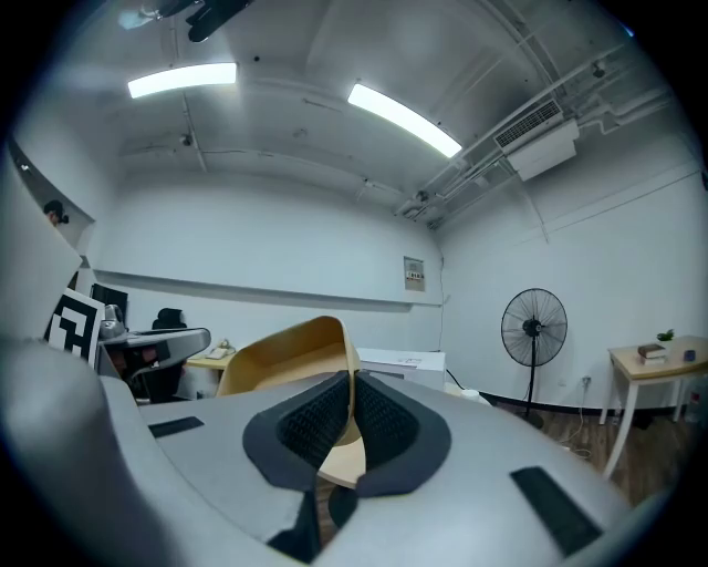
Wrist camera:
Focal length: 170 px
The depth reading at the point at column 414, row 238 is 3.0 meters.
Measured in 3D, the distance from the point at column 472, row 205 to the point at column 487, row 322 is 2.0 meters.
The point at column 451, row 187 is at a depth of 2.2 meters.
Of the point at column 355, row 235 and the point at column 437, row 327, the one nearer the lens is the point at column 355, row 235.
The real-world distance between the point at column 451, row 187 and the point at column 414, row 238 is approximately 1.1 meters.
